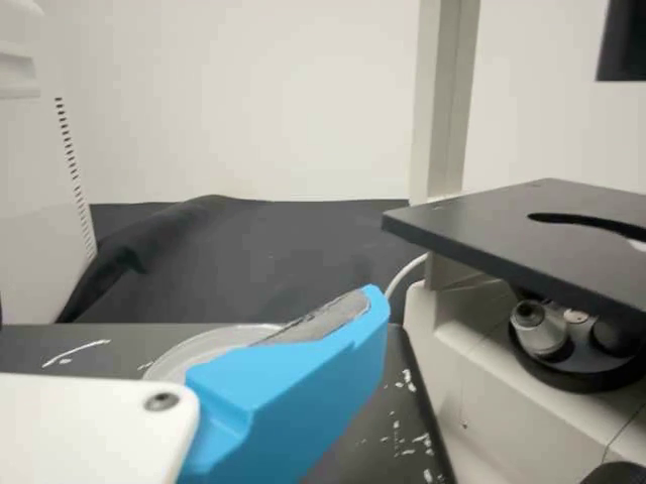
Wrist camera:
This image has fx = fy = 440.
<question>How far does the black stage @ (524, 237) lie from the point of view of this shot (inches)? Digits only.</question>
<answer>9.9</answer>
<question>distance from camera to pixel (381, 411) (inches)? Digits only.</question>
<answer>7.9</answer>
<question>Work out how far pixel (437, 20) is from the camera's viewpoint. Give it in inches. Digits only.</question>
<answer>12.8</answer>
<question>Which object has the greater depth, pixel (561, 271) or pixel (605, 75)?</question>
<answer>pixel (605, 75)</answer>
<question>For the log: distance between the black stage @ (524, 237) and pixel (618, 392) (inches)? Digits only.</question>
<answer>3.9</answer>
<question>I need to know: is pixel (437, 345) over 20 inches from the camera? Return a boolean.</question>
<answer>false</answer>
